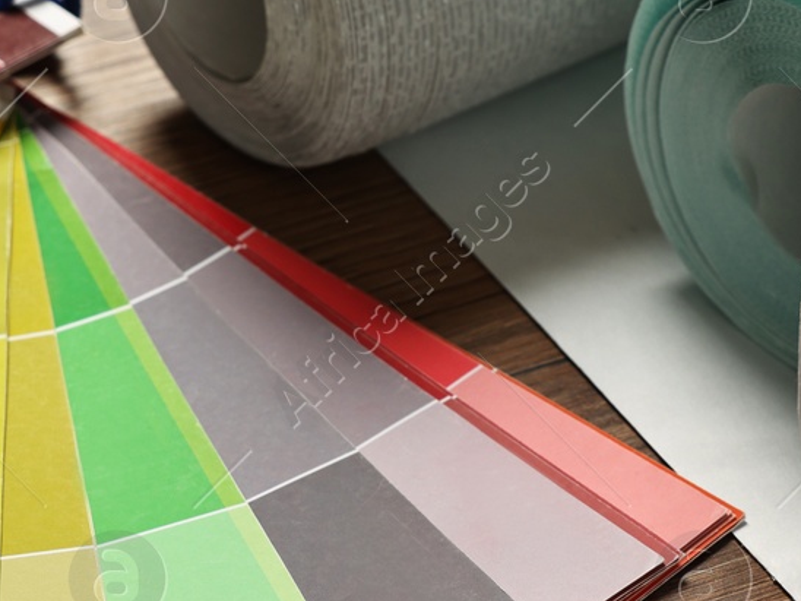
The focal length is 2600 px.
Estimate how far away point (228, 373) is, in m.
0.478
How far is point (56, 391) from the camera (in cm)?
47.1
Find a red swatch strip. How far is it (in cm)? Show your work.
Pixel: (475, 389)
Opposite edges: (44, 108), (709, 544)
Apparent size = sqrt((709 - 44)^2 + (544 - 108)^2) = 795 px
True size ≈ 14.3 cm
Distance = focal length * true size / apparent size = 2600 * 14.3 / 795 = 46.8 cm
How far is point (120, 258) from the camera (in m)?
0.503
